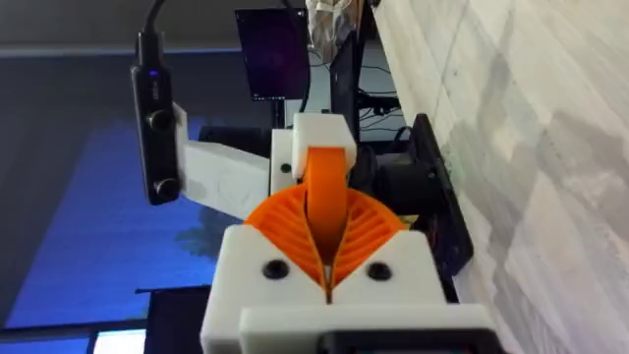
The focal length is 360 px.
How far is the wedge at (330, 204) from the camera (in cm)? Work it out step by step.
Physical size ≈ 2.0 cm
Edges: (305, 206), (347, 204)
Apparent size = √((347 - 305)² + (206 - 204)²) = 42 px
Depth = focal length · physical size / apparent size = 360 · 2.0 / 42 = 17.1 cm
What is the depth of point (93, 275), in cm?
220.8
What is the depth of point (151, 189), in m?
0.320
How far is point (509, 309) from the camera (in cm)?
30.3
